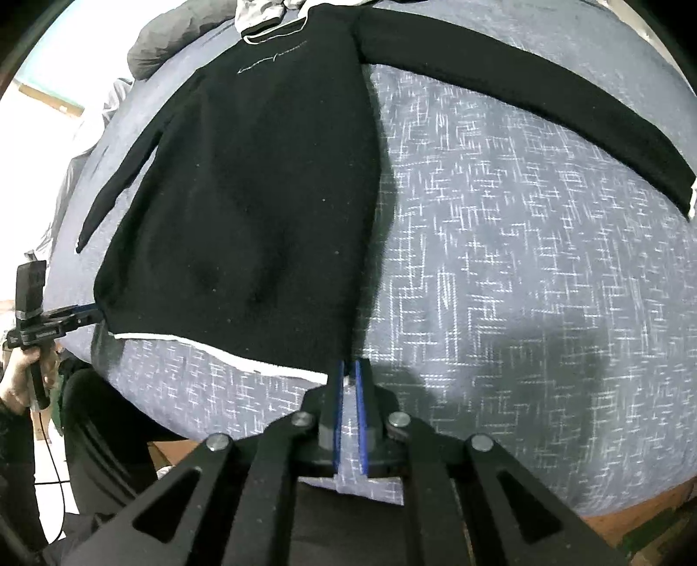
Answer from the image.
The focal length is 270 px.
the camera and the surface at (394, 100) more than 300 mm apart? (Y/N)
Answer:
N
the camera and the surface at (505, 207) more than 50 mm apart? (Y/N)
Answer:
Y
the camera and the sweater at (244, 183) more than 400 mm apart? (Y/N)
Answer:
N
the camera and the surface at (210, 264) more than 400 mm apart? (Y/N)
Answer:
N
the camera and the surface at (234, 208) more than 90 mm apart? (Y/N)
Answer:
Y
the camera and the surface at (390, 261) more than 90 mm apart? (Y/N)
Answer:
Y
